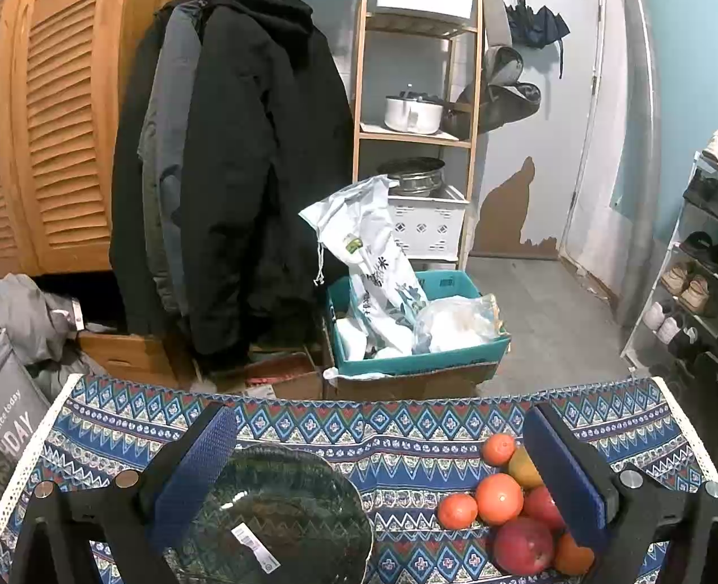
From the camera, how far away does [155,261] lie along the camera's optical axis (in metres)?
0.596

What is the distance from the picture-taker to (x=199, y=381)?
3.114ft

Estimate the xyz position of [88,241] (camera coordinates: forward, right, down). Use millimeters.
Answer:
(642, -651, -127)

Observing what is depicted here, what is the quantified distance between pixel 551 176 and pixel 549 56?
2.149 ft

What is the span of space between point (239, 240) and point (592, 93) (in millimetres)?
1879

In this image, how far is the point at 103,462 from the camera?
1.195 ft

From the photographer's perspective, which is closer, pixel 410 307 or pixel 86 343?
pixel 410 307

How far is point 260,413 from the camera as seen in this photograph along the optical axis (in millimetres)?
470

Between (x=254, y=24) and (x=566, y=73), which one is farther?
(x=566, y=73)

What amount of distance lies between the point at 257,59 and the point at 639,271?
63.81 inches

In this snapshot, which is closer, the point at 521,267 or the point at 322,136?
the point at 322,136

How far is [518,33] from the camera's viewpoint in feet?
3.577

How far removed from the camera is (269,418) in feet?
1.526

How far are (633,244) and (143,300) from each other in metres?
1.797

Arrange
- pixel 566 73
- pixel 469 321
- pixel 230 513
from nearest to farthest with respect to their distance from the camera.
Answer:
pixel 230 513
pixel 469 321
pixel 566 73

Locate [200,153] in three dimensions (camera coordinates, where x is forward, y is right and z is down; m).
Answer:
(0.511, -0.269, -0.234)

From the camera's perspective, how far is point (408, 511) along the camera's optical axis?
0.340 metres

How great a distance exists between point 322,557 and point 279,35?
2.825ft

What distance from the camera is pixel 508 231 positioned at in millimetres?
1750

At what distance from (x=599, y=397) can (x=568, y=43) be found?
1.726 meters

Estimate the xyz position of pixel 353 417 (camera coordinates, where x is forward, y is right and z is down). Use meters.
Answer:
(0.474, -0.009, 0.179)

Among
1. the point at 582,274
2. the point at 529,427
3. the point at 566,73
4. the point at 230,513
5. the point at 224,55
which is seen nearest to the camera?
the point at 529,427

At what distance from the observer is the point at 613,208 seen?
1.414 metres
